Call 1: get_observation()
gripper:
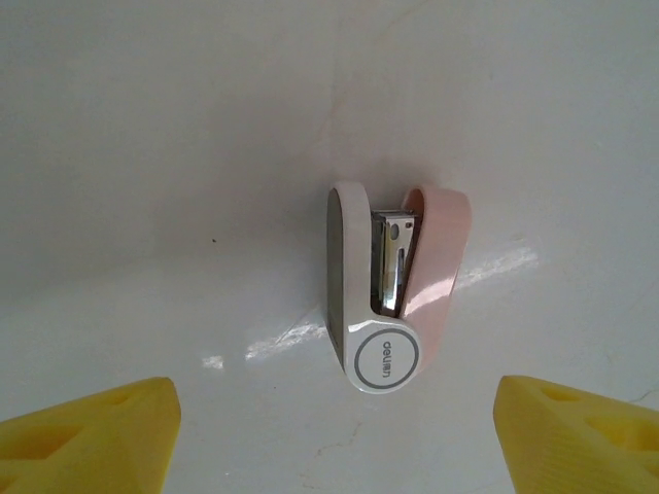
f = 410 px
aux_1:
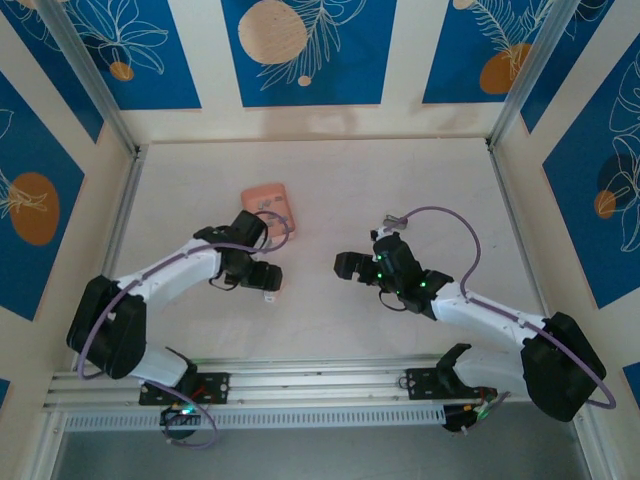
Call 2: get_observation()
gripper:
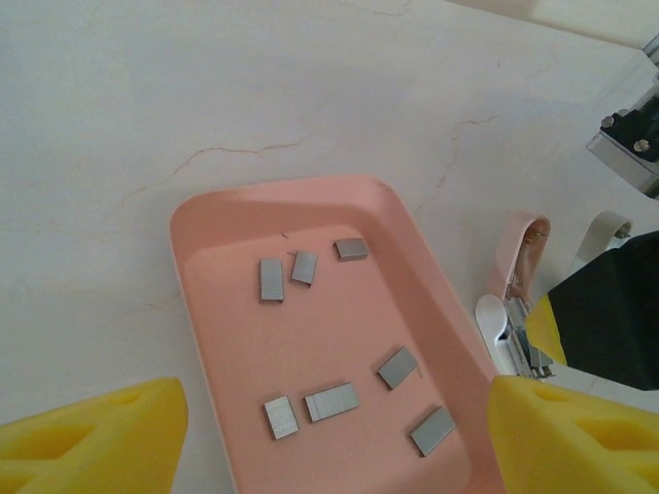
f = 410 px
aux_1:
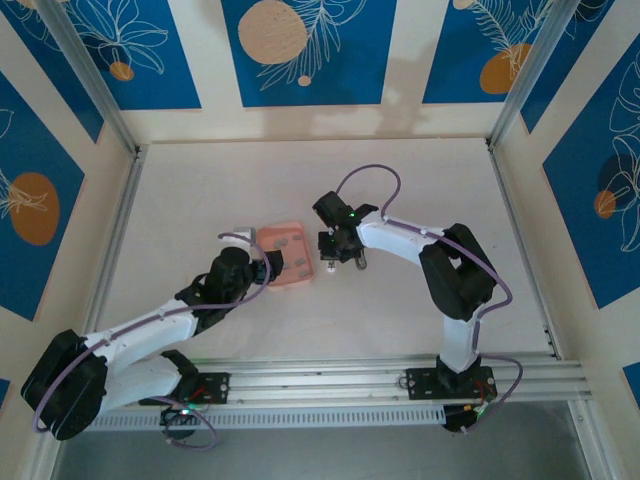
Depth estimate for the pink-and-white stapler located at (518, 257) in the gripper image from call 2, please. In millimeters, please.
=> 239
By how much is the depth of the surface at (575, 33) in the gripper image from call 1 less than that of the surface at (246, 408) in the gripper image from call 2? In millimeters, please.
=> 59
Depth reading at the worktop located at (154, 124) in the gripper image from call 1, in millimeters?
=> 121
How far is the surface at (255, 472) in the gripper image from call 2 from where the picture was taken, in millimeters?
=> 180
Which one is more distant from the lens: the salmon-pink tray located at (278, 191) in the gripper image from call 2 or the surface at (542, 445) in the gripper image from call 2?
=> salmon-pink tray located at (278, 191) in the gripper image from call 2
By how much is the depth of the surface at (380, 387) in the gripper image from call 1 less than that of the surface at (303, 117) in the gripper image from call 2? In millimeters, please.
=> 187
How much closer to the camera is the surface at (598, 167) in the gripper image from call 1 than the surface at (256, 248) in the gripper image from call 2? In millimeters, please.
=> 90
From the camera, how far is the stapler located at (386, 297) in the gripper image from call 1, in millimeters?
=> 125
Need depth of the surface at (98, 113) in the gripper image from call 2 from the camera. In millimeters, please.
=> 258
